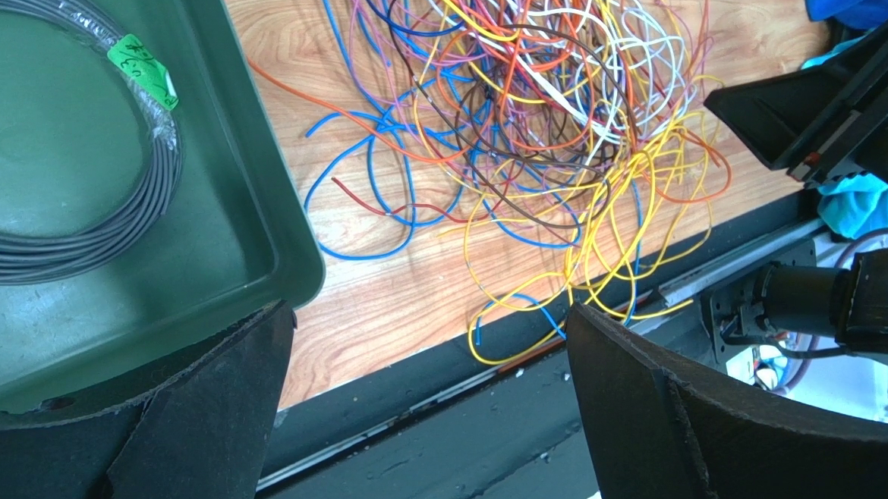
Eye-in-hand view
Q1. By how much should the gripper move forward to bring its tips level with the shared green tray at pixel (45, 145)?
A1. Projected onto the approach axis, the distance from the fingertips to the shared green tray comes to 3.0 inches.

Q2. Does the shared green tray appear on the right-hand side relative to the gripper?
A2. no

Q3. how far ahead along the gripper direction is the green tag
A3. Along the gripper's pointing direction, the green tag lies ahead of the fingertips by 4.1 inches.

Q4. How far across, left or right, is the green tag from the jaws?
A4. Relative to the jaws, the side-to-side position of the green tag is 4.8 inches to the left.

